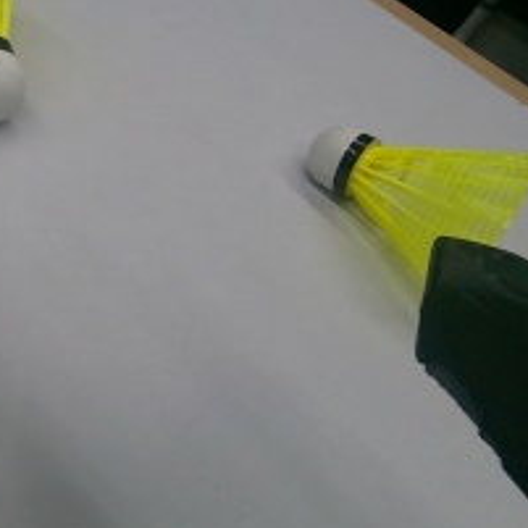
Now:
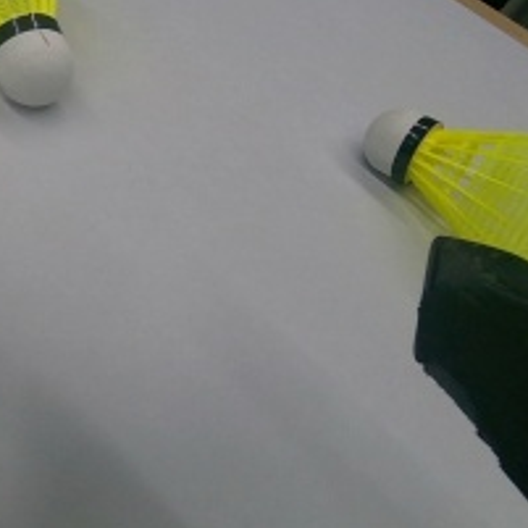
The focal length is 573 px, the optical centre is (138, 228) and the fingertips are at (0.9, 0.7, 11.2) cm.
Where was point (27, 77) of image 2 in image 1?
out of view
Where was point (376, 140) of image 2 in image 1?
[320, 156]
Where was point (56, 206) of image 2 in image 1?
[7, 220]
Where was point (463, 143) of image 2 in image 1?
[397, 159]
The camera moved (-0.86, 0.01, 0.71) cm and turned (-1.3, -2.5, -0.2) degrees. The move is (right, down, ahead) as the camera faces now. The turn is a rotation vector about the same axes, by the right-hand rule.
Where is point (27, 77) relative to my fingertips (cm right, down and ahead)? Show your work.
In image 1: out of view, so can't triangulate
Estimated depth ≈ 18.3 cm
Right of the camera = (x - centre x) * depth / focal length = (27 - 138) * 18.3 / 573 = -3.5 cm
Down from the camera = (y - centre y) * depth / focal length = (77 - 228) * 18.3 / 573 = -4.8 cm
From the fingertips = (right, down, depth) - fingertips = (-3.5, -4.8, 18.3) - (0.9, 0.7, 11.2) = (-4.4, -5.5, 7.1) cm
Between the fingers? no
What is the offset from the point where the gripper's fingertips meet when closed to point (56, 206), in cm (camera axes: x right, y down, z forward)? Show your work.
In image 1: (7, 220)
Lens distortion: small
With the camera's turn undone = (7, 220) rotated by (1.3, 2.5, 0.2) degrees = (33, 207)
Shift in x = 33 - 56 = -23 px
Pixels from centre = 33 - 138 = -105 px
Depth = (focal length * move right - pixels from centre * move ahead) / shift = (573 * (-0.86) - (-105) * 0.71) / (-23) = (-492.78 - (-74.55)) / (-23) = -418.23 / (-23) = 18.2 cm
Right of the camera = (x - centre x) * depth / focal length = (56 - 138) * 18.2 / 573 = -2.6 cm
Down from the camera = (y - centre y) * depth / focal length = (206 - 228) * 18.2 / 573 = -0.7 cm
From the fingertips = (right, down, depth) - fingertips = (-2.6, -0.7, 18.2) - (0.9, 0.7, 11.2) = (-3.5, -1.4, 7.0) cm
Between the fingers? no
